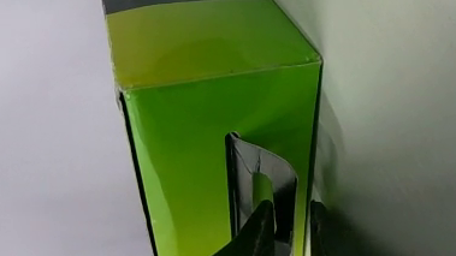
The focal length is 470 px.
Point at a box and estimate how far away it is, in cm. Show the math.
Location: (212, 63)
Opposite edges: (121, 102), (320, 69)
Size in pixels = sqrt((320 - 121)^2 + (102 - 69)^2) = 202 px
Physical size ≈ 5.0 cm
Depth = focal length * physical size / size in pixels = 470 * 5.0 / 202 = 11.6 cm
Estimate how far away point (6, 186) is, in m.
0.717
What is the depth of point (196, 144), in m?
0.123
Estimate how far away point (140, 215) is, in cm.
89.1
